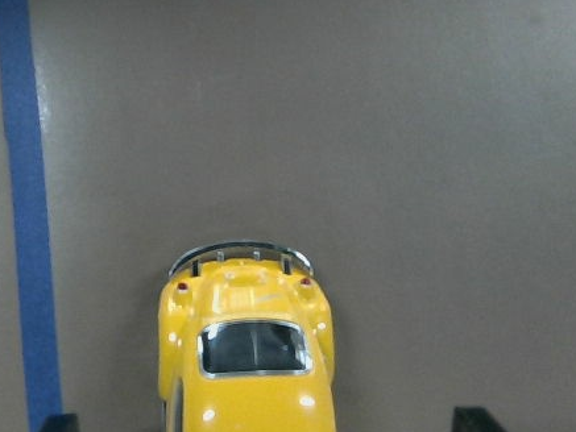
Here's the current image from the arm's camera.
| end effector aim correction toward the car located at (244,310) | left: 5 millimetres and up: 33 millimetres |
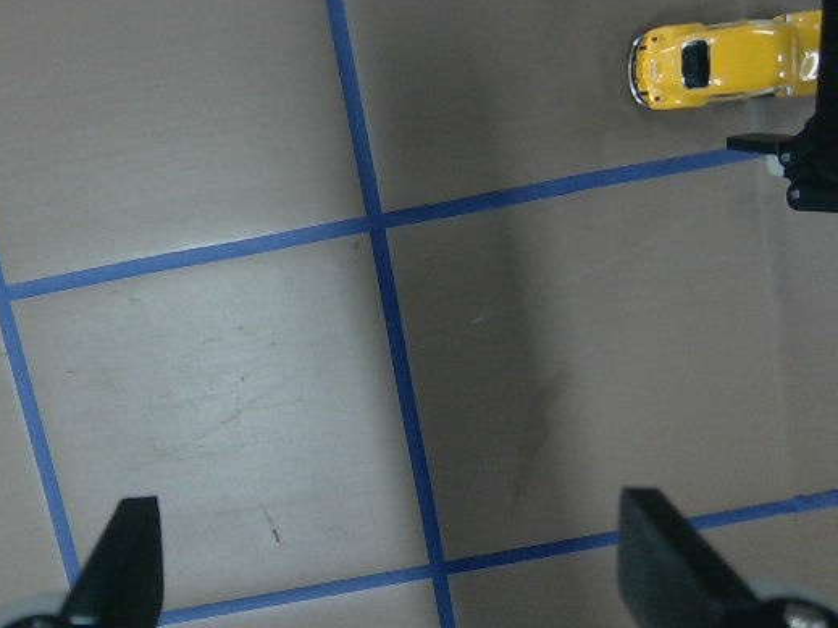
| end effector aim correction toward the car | right: 193 millimetres and up: 130 millimetres |
